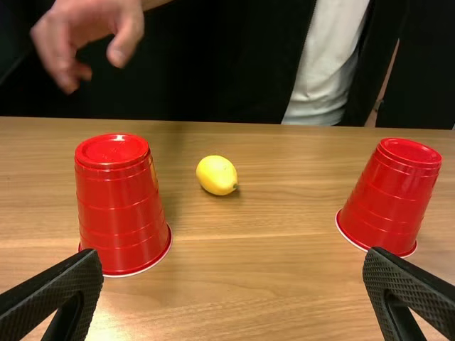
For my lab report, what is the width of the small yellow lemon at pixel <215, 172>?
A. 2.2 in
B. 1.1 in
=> A
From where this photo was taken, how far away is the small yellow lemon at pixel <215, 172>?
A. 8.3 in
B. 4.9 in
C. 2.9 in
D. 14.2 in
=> D
